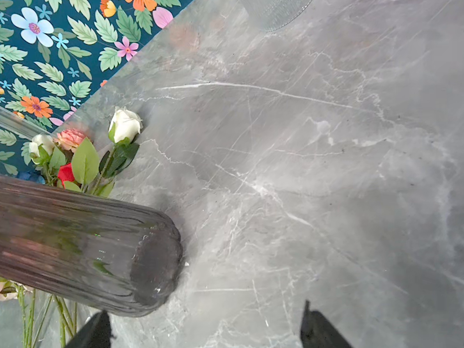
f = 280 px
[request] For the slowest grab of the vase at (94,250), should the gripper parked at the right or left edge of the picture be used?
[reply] right
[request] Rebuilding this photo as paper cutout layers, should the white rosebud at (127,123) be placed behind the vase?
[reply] yes
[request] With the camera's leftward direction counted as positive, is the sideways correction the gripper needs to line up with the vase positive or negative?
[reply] positive
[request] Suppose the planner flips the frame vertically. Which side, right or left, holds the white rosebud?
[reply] left
